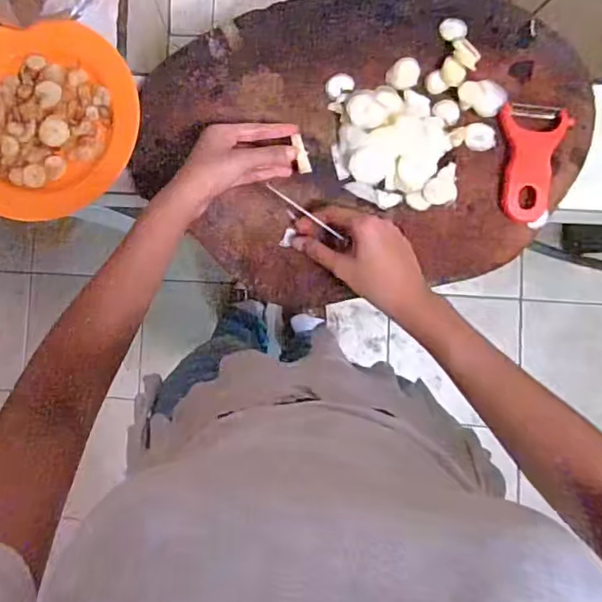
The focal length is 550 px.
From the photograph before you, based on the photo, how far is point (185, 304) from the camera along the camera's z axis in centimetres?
133.1

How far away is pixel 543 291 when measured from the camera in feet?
4.436

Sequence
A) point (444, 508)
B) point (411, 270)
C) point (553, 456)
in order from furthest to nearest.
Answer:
point (411, 270)
point (553, 456)
point (444, 508)

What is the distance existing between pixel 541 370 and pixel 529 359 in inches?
1.33

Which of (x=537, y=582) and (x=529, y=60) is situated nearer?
(x=537, y=582)

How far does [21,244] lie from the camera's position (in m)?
1.266

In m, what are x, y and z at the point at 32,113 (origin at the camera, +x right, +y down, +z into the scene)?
(-0.281, -0.197, 0.526)

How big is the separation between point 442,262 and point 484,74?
0.197 metres

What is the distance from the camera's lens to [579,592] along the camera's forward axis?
0.736ft

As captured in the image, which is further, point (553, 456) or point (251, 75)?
point (251, 75)

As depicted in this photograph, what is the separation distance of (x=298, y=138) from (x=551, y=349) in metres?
1.059

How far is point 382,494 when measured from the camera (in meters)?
0.260

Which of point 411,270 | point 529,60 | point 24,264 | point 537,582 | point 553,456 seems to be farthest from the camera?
point 24,264

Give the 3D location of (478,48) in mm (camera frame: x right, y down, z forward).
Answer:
(175, -256, 562)

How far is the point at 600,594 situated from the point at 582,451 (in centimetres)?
23.0

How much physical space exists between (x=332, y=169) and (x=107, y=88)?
250 mm

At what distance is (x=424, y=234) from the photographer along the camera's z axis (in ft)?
1.855

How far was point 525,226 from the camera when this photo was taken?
1.871ft

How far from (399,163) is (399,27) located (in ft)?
0.468

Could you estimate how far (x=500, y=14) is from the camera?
21.66 inches

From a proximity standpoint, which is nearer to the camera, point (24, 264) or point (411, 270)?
point (411, 270)

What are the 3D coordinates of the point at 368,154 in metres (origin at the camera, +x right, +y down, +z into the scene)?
(0.064, -0.145, 0.541)

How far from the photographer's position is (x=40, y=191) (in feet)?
1.800
